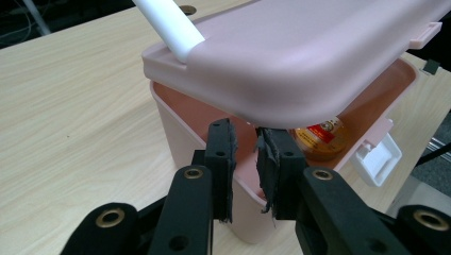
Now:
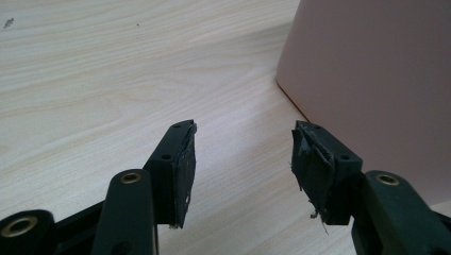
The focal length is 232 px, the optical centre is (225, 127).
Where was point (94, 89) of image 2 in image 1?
[37, 205]
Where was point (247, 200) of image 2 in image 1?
out of view
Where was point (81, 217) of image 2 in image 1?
on the gripper
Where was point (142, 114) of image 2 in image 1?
[77, 216]
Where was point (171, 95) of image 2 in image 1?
[99, 193]
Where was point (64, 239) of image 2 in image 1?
on the gripper
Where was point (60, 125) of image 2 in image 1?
[12, 244]
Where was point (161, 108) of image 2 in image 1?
[91, 207]
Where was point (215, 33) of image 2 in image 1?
[130, 128]
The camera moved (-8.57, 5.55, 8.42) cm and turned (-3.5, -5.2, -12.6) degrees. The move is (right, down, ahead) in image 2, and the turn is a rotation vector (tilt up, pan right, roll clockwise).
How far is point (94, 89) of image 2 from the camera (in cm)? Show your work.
Match in image 1: (37, 205)
Lens distortion: small
Without the rotation = (37, 205) rotated by (3.5, 5.2, 12.6) degrees = (62, 148)
Parallax in y = 148 - 89 = 59 px
Pixels from centre = 148 - 127 = 21 px
Depth = (focal length * move down - pixels from centre * move ahead) / parallax = (232 * 5.55 - 21 * 8.42) / 59 = (1287.6 - 176.82) / 59 = 1110.78 / 59 = 18.8 cm
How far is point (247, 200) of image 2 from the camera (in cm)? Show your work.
Match in image 1: out of view, so can't triangulate
Estimated depth ≈ 15.2 cm
